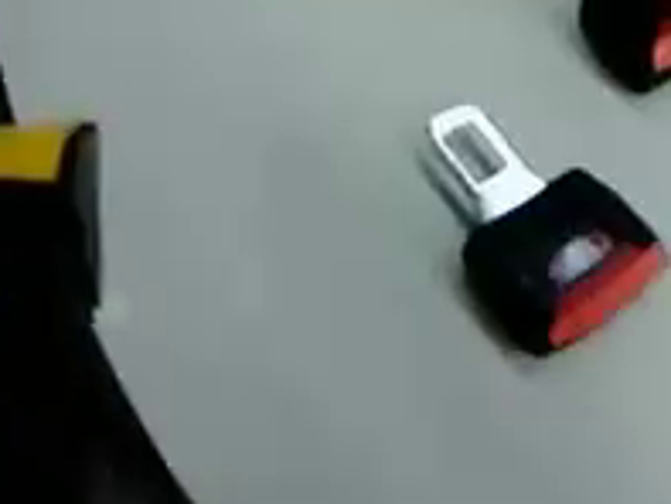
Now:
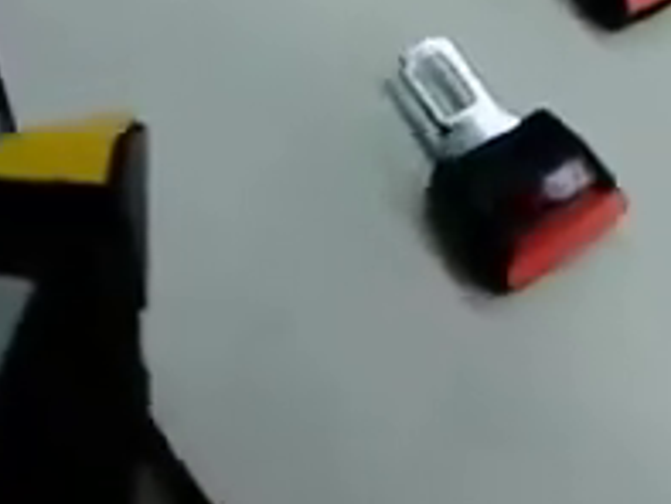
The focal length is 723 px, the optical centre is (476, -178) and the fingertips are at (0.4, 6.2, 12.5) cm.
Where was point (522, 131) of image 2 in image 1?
[556, 191]
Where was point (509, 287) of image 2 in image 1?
[551, 348]
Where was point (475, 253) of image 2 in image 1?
[514, 315]
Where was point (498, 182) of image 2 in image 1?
[535, 243]
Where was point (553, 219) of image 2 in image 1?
[593, 277]
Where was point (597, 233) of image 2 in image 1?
[639, 288]
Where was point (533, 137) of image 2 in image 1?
[567, 197]
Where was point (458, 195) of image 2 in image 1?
[494, 259]
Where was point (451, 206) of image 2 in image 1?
[488, 270]
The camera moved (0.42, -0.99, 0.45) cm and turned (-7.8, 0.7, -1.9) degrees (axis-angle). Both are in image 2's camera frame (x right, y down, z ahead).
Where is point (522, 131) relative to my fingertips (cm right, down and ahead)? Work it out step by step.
Match in image 1: (556, 191)
Lens distortion: too large to triangulate
Estimated depth ≈ 20.7 cm
Right of the camera ≈ 1.4 cm
Down from the camera ≈ 9.5 cm
Offset = (right, down, depth) - fingertips = (1.4, 9.5, 20.7) - (0.4, 6.2, 12.5) = (1.0, 3.3, 8.2) cm
If I closed now, would that point be between the fingertips? no
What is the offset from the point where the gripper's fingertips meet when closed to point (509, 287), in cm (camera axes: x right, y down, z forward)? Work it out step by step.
Match in image 1: (551, 348)
Lens distortion: too large to triangulate
Estimated depth ≈ 18.3 cm
Right of the camera ≈ 1.0 cm
Down from the camera ≈ 13.9 cm
Offset = (right, down, depth) - fingertips = (1.0, 13.9, 18.3) - (0.4, 6.2, 12.5) = (0.6, 7.7, 5.8) cm
If I closed now, would that point be between the fingertips? no
